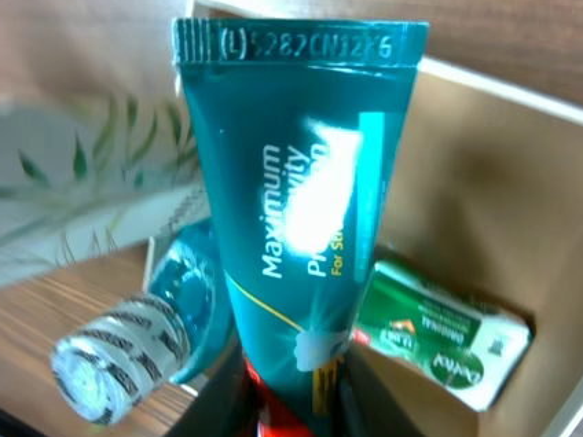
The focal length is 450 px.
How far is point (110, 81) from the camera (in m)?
0.327
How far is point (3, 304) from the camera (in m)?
0.458
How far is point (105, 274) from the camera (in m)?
0.381
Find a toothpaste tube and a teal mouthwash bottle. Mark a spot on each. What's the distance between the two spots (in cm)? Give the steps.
Toothpaste tube: pixel (297, 85), depth ≈ 5.6 cm
Teal mouthwash bottle: pixel (153, 341), depth ≈ 14.6 cm
Difference in the image plane ≈ 7.8 cm
Depth difference = 14.6 − 5.6 = 9.0 cm
Straight-line distance = √(difference in the image plane² + depth difference²) = √(7.8² + 9.0²) = 11.9 cm
